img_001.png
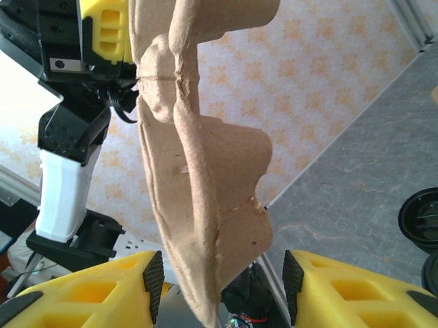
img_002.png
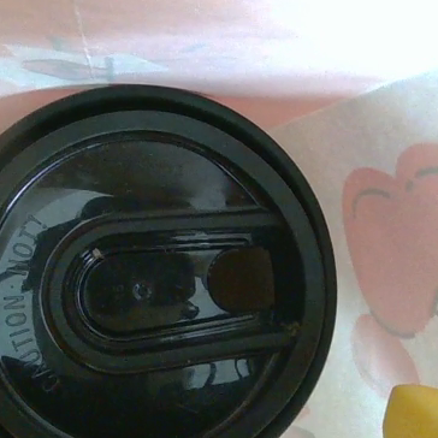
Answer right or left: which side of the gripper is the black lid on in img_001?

right

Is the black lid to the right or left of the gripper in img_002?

left

